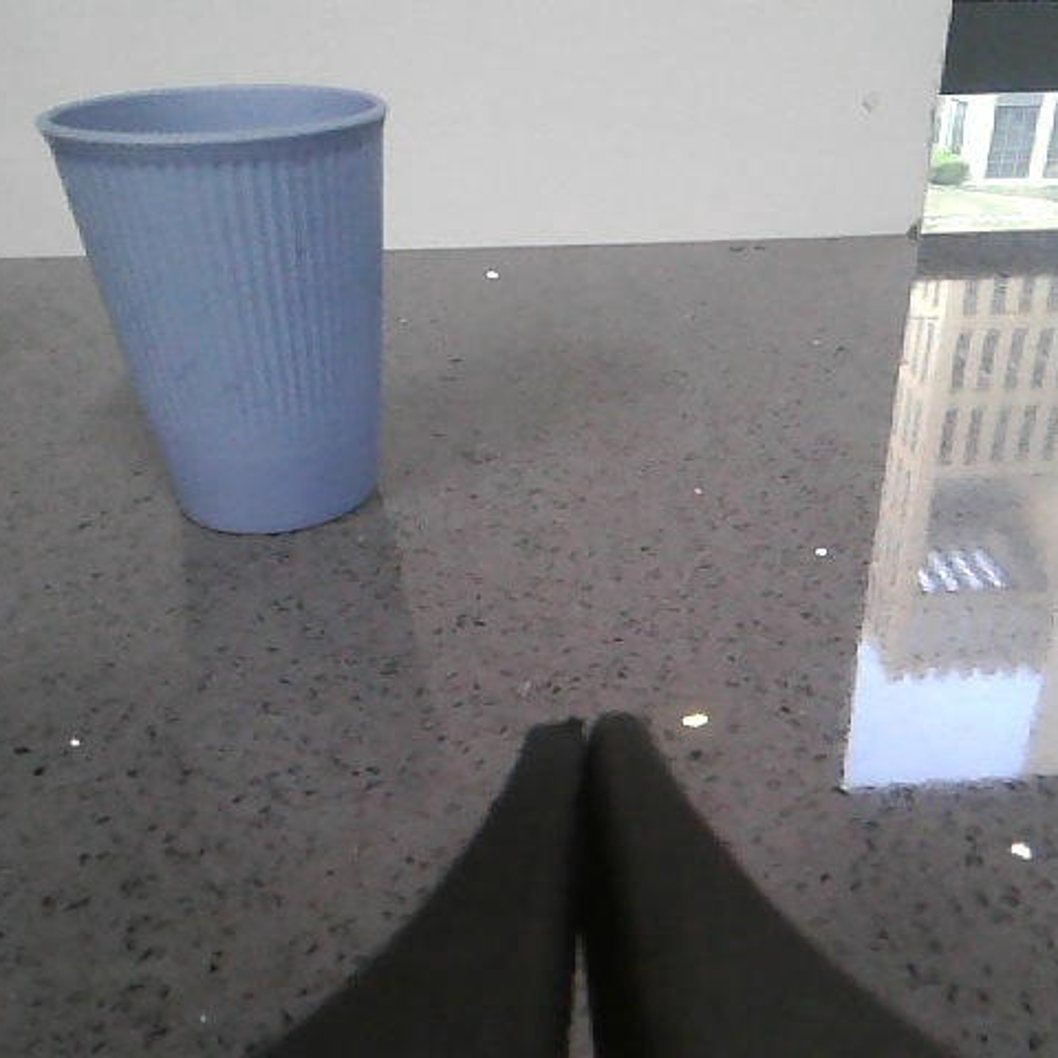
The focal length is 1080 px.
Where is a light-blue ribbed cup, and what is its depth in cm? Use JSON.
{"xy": [228, 199], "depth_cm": 24.3}
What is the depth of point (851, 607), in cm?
26.7
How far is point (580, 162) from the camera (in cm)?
55.3
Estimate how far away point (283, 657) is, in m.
0.250
